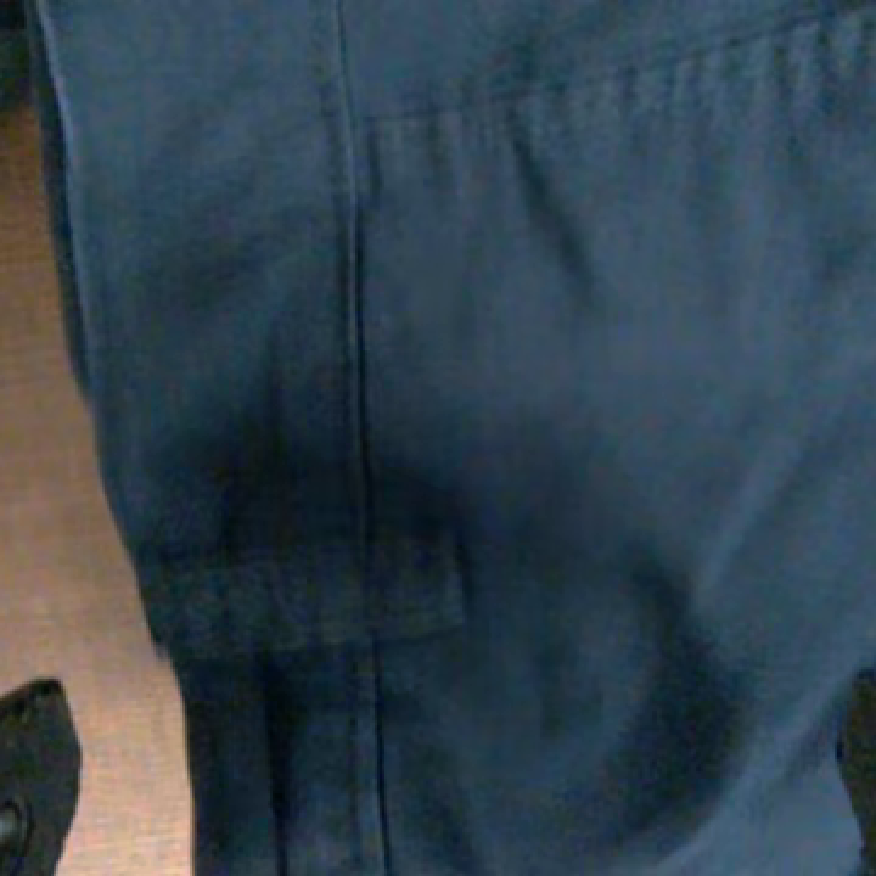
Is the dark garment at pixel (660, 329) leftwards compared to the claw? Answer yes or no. No.
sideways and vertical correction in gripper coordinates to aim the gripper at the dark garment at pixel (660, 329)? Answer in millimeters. Move the gripper 41 millimeters right and 21 millimeters up.
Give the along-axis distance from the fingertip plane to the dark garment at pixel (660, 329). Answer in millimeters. That'd be 85 millimeters.
